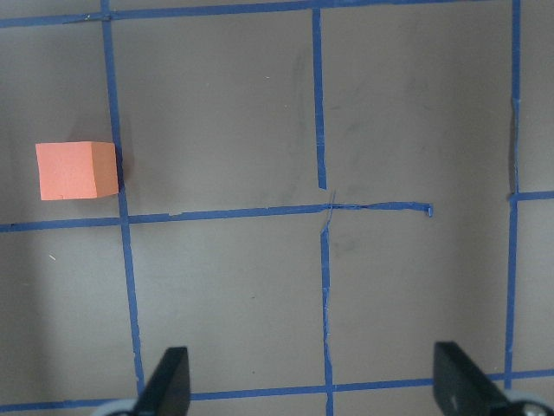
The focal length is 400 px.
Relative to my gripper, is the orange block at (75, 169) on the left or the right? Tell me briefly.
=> From what I can see, left.
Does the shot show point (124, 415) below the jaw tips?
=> Yes.
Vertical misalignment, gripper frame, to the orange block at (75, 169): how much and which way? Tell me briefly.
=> 7.2 centimeters up.
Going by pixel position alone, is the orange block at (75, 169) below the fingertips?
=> No.
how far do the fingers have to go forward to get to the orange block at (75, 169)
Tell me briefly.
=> Around 26.9 centimeters forward.
